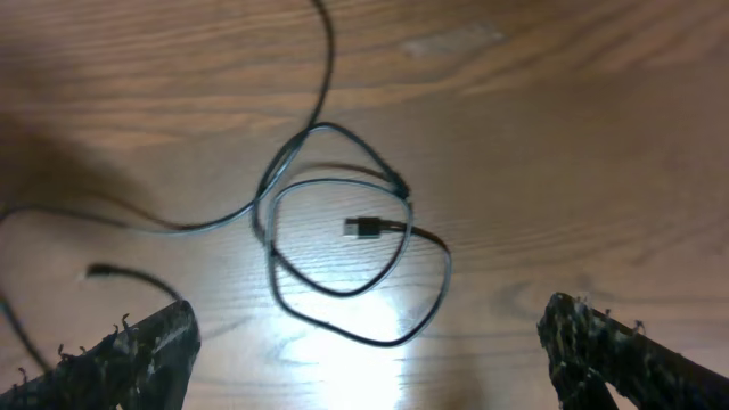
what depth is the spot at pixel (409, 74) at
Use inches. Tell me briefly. Depth: 12.4 in.
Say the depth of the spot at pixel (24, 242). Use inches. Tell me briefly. Depth: 13.7 in.
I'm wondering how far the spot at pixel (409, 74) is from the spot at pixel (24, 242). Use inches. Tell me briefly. 15.4 in
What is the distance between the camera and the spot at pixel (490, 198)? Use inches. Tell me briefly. I'd say 13.2 in.
